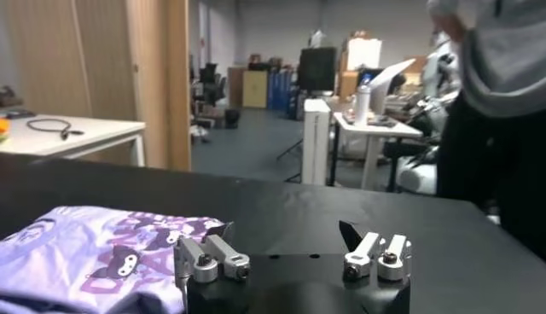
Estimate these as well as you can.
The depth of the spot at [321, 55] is 6.9 ft.
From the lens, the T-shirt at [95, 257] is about 1.1 ft away.
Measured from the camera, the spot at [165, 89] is 7.7 ft away.
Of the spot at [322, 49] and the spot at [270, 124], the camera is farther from the spot at [270, 124].
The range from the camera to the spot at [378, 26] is 21.1 ft.
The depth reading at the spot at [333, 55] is 6.7 ft.
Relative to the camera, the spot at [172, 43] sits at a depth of 7.2 ft.
